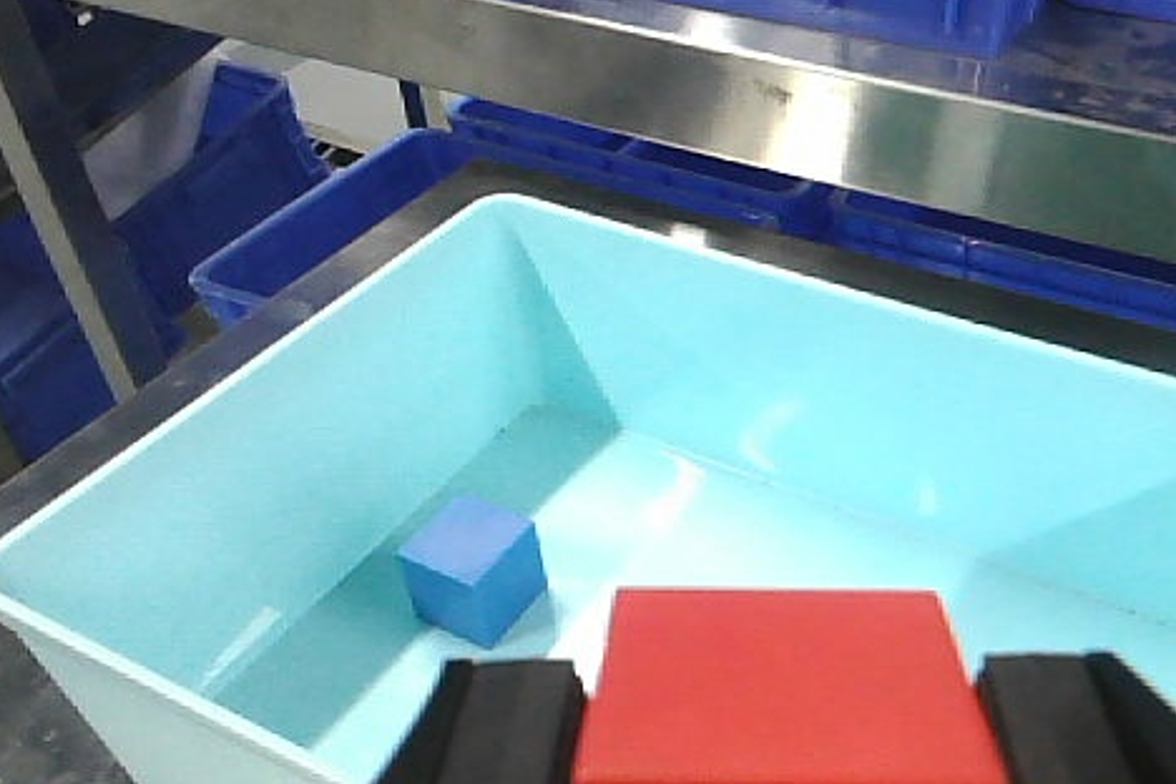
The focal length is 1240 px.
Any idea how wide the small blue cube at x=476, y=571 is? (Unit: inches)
2.1
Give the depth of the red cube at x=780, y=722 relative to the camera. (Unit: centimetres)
10.3
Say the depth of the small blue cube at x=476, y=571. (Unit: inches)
16.5
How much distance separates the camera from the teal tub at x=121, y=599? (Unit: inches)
15.1
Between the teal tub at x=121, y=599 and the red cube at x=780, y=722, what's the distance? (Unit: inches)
13.6
